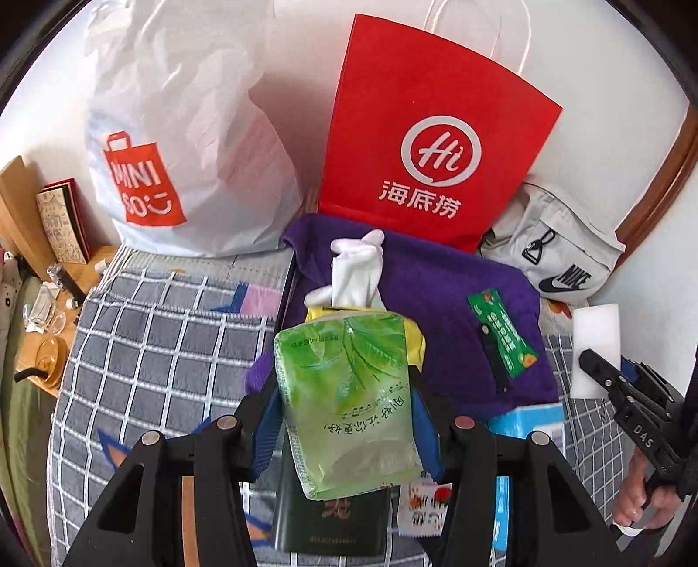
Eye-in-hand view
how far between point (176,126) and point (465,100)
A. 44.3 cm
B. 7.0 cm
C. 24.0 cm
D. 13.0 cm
C. 24.0 cm
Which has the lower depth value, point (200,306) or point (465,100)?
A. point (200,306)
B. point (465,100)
B. point (465,100)
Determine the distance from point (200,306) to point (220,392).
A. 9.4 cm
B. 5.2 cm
A. 9.4 cm
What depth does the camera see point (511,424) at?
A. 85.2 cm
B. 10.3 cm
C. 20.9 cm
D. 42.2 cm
C. 20.9 cm
